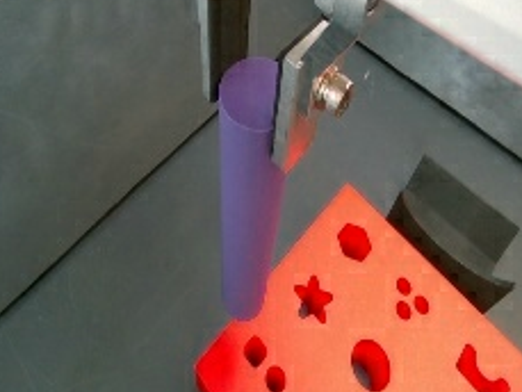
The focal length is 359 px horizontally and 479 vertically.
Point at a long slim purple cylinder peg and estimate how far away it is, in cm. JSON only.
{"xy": [245, 187], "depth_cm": 17.3}
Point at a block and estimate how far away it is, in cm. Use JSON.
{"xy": [393, 347], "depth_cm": 32.3}
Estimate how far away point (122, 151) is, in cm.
43.2
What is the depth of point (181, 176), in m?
0.462
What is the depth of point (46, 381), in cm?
34.4
